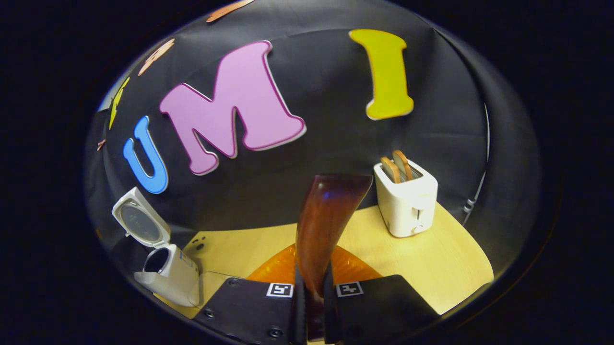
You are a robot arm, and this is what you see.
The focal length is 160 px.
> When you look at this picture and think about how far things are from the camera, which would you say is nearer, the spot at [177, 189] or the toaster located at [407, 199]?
toaster located at [407, 199]
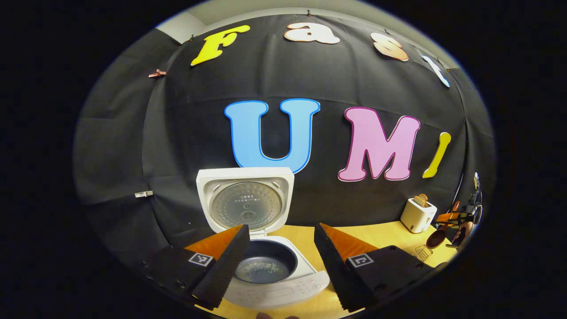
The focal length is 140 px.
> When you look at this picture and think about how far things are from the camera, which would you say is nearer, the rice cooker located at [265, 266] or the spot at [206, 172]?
spot at [206, 172]
